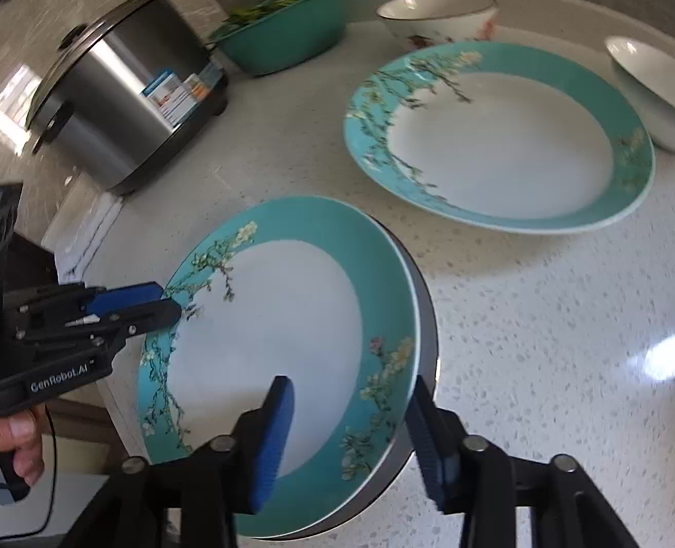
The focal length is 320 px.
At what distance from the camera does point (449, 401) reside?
13.9 centimetres

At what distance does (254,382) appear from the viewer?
174 millimetres

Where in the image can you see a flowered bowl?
(438, 15)

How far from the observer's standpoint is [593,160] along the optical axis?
0.160m

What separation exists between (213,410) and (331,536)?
0.106 meters

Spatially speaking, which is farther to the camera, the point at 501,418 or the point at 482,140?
the point at 482,140

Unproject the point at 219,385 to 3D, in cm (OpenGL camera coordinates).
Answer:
(-7.6, -7.0, -18.2)

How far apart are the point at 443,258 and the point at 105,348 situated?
0.203m

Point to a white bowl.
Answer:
(670, 97)

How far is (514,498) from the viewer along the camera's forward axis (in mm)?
49

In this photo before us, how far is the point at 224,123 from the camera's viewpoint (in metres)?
0.332

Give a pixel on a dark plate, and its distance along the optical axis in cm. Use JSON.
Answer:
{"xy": [426, 339], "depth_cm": 13.9}

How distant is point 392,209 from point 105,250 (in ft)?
1.154

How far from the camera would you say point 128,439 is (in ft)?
0.632

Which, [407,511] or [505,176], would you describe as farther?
[505,176]

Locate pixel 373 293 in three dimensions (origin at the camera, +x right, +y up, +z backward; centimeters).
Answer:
(1.8, -0.9, -15.6)

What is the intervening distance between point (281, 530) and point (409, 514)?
0.064 metres

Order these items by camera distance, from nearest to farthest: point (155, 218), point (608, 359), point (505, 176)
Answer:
point (608, 359) → point (505, 176) → point (155, 218)

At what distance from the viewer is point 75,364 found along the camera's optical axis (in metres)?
0.118

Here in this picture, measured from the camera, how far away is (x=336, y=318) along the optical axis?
0.167m
